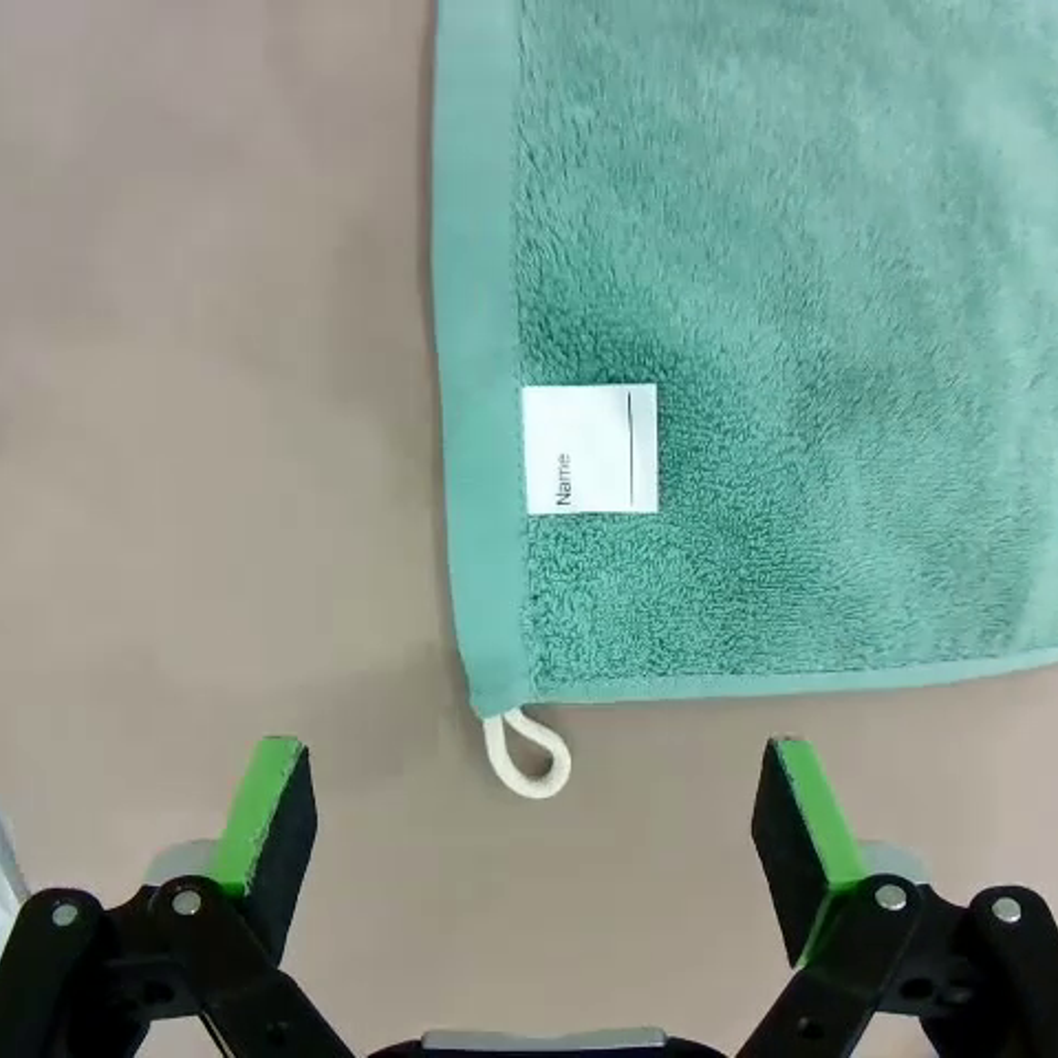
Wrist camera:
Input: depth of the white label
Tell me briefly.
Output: Maybe 18.6 cm.
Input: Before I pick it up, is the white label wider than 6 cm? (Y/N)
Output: N
